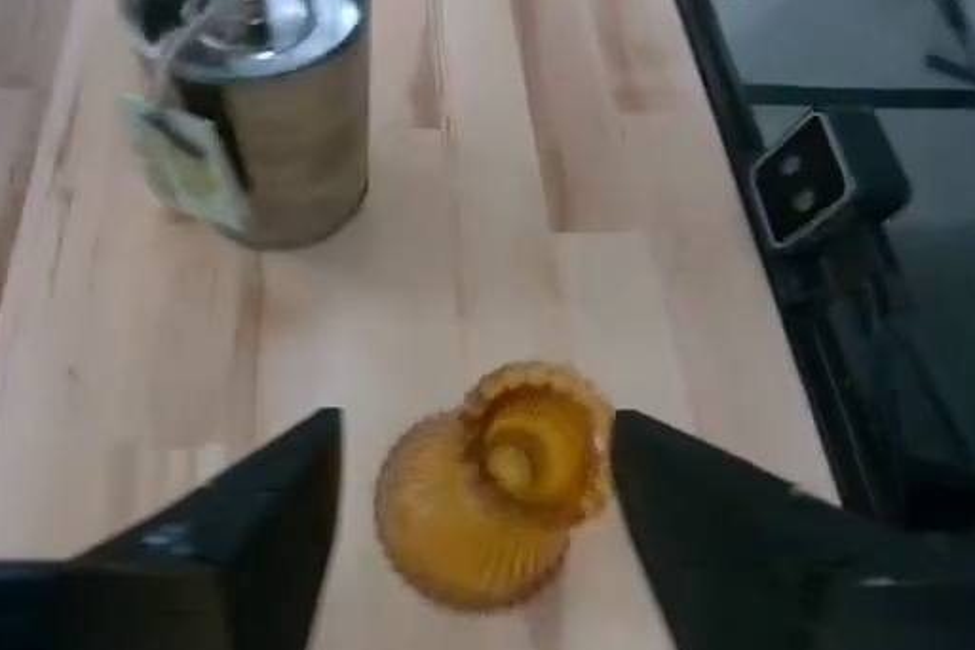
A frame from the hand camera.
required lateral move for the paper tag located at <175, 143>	Left.
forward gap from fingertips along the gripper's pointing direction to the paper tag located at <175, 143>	11cm.
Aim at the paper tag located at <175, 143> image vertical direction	Up.
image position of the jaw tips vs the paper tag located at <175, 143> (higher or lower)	Lower.
